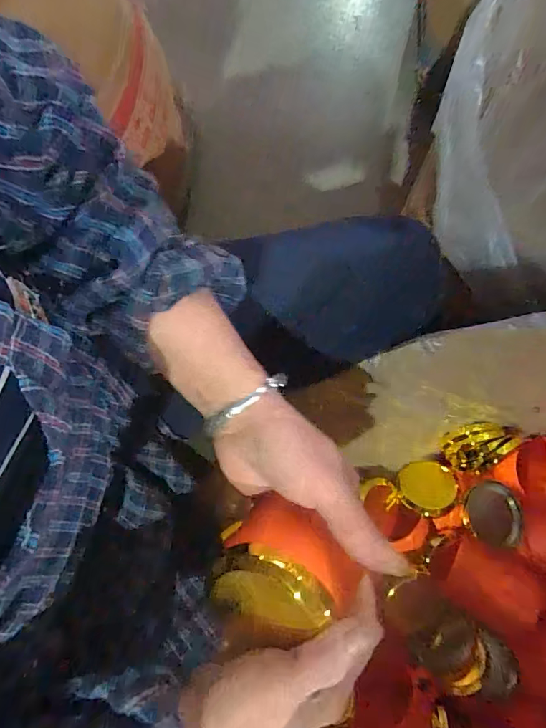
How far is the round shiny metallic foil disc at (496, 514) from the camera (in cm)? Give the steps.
Endpoints: (493, 481), (493, 546)
Actual size ~ 8.9 cm
Apparent size = 546 - 481 = 65 px
Focal length ~ 430 px
Depth = focal length * actual size / apparent size = 430 * 8.9 / 65 = 58.9 cm
